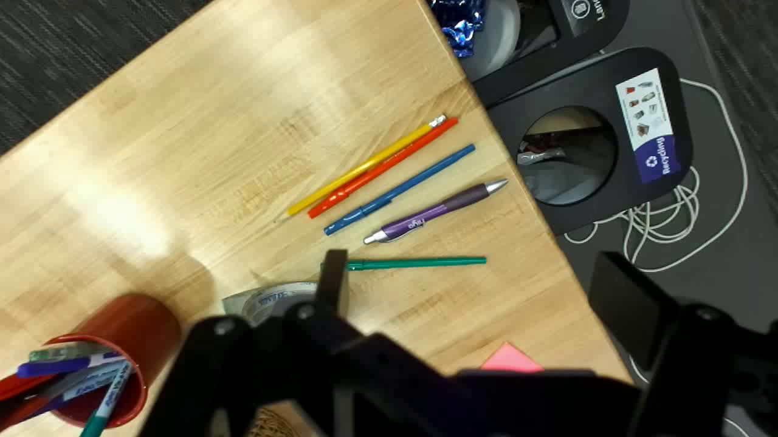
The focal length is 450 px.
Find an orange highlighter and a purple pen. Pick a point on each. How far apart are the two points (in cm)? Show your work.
Orange highlighter: pixel (341, 193), depth ≈ 38.7 cm
Purple pen: pixel (476, 193), depth ≈ 38.5 cm
Offset in the image plane ≈ 11.7 cm
Depth offset = 38.7 - 38.5 = 0.2 cm
Straight-line distance = √(offset in the image plane² + depth offset²) = √(11.7² + 0.2²) = 11.7 cm
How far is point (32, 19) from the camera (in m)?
1.199
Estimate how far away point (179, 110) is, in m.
0.371
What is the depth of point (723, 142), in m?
1.384
